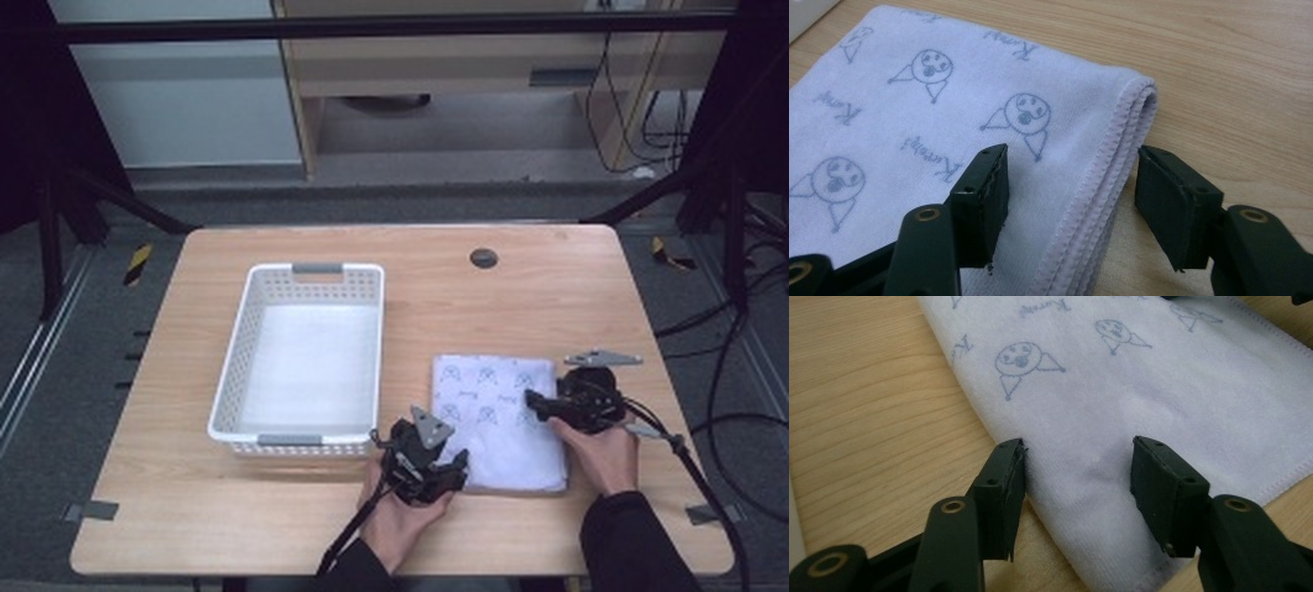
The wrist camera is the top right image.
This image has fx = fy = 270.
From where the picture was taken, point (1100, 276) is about 0.100 metres away.
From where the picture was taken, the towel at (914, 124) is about 0.111 metres away.
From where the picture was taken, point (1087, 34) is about 0.162 metres away.
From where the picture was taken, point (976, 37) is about 0.122 metres away.
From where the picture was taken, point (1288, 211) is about 0.102 metres away.
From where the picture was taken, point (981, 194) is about 0.063 metres away.
